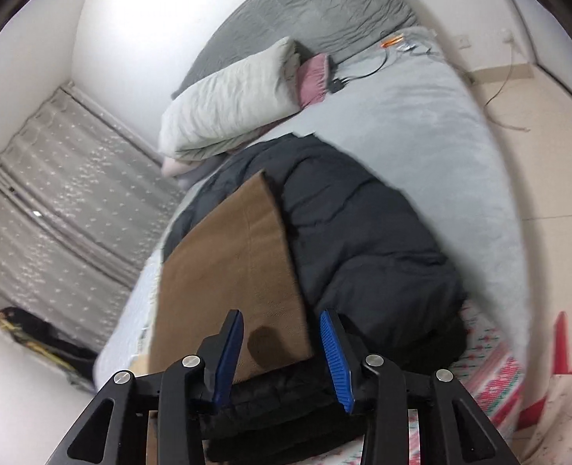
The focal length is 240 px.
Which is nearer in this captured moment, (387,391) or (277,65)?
(387,391)

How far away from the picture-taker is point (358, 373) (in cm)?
6.8

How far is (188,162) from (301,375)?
158.1 centimetres

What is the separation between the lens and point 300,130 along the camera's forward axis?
28.69 inches

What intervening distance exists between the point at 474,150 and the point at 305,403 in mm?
327

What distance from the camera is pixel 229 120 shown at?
106.7 centimetres

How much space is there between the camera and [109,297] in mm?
1843

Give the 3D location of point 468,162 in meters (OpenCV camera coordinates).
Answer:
(0.222, -0.092, 0.225)

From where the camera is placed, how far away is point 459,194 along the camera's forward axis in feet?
0.716

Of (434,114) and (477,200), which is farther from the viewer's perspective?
(434,114)

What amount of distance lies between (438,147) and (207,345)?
1.162 feet

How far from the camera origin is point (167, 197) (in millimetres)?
2465

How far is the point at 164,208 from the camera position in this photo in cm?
243.4

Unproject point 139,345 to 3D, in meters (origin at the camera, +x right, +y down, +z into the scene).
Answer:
(-0.517, 0.382, 0.659)

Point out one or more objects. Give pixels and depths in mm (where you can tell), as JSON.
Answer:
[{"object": "brown sleeve", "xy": [239, 268]}, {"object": "black puffer jacket", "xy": [359, 236]}, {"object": "light grey sheet", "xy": [437, 128], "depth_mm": 297}, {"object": "patterned blanket", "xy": [488, 370]}]

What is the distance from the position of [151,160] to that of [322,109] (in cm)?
236.4

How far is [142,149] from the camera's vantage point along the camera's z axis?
2.290 m

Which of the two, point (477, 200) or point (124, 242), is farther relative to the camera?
point (124, 242)
